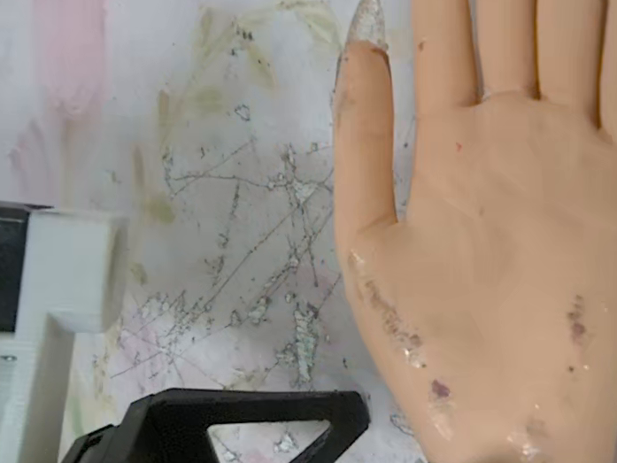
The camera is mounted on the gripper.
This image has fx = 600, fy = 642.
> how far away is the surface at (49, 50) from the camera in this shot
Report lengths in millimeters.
437
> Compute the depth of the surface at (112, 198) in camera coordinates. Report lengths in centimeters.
40
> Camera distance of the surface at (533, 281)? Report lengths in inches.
6
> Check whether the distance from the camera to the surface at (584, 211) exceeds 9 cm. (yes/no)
Yes
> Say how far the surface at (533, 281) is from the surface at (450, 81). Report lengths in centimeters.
6
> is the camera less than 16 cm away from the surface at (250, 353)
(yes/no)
No
